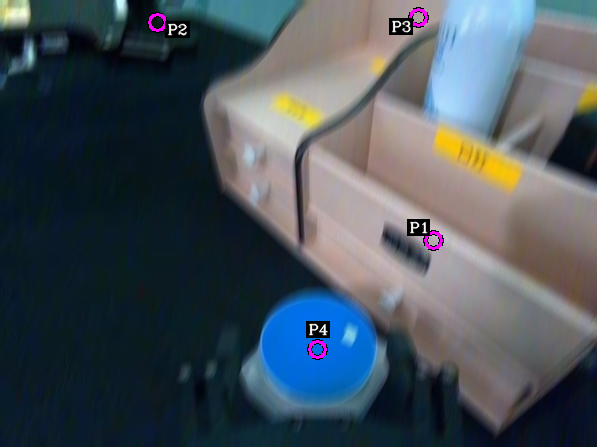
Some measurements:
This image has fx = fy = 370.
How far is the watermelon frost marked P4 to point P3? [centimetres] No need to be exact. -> 28 centimetres.
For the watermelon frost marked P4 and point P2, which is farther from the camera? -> Point P2.
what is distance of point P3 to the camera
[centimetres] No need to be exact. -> 30 centimetres.
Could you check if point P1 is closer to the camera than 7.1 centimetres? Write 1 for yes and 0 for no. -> 0
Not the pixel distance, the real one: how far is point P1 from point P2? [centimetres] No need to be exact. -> 76 centimetres.
